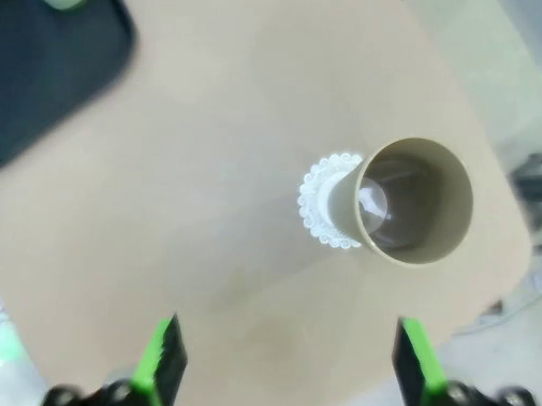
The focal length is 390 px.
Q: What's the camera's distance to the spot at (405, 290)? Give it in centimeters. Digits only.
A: 39.8
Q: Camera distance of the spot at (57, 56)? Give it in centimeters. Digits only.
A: 38.9
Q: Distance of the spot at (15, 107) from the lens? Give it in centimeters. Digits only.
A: 38.7
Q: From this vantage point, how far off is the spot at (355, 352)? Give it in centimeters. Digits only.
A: 39.3
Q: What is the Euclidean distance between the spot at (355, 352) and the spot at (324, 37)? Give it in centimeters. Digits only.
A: 34.8
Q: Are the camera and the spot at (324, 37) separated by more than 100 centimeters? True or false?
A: false
